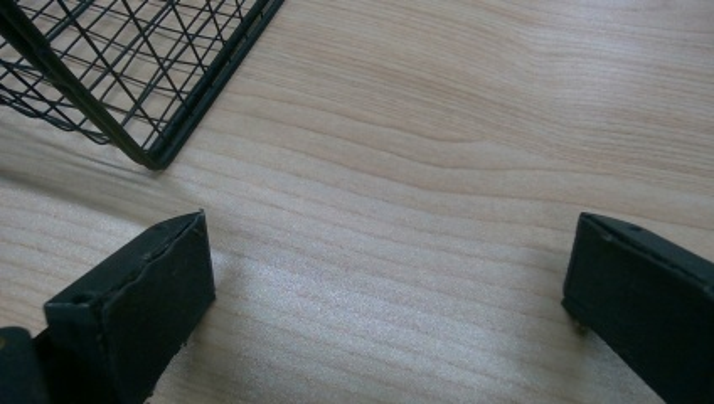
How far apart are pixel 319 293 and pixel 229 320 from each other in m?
0.024

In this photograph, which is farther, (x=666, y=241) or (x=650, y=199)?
(x=650, y=199)

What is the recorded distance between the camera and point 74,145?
0.119 metres

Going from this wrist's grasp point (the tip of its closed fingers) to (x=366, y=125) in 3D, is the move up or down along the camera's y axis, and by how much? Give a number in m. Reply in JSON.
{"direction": "up", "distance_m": 0.032}

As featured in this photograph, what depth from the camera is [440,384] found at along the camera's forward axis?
8.7 cm

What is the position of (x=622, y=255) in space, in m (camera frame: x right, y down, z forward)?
(0.051, 0.010, 0.069)

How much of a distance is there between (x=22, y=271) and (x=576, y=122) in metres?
0.174

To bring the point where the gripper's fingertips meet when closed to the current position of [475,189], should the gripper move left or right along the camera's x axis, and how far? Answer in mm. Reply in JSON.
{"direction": "right", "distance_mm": 27}

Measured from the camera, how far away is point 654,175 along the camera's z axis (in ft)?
0.371

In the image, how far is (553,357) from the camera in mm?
90

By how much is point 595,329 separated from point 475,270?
3.0 centimetres

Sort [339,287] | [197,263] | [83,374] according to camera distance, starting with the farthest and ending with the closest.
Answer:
[339,287] > [197,263] > [83,374]

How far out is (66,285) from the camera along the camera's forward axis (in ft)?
0.323

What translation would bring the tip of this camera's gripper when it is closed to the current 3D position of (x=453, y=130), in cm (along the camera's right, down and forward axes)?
(2.3, -3.0, 0.9)

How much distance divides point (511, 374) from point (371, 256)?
45 millimetres

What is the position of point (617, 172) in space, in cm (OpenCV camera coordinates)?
(8.2, -0.9, 11.4)

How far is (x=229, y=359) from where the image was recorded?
9.0cm

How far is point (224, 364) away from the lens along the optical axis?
8.9cm

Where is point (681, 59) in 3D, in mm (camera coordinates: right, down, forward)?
(121, -53, 135)

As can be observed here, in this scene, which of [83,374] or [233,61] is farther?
[233,61]

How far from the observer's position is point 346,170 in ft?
0.374

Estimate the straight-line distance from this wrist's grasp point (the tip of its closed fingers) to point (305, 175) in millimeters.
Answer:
29

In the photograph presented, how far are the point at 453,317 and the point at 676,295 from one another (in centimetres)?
4.6

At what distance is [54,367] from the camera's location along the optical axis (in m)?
0.051

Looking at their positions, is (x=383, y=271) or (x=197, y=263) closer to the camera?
(x=197, y=263)

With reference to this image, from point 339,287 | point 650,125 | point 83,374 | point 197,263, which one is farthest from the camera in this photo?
point 650,125

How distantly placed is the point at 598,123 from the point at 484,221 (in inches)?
2.24
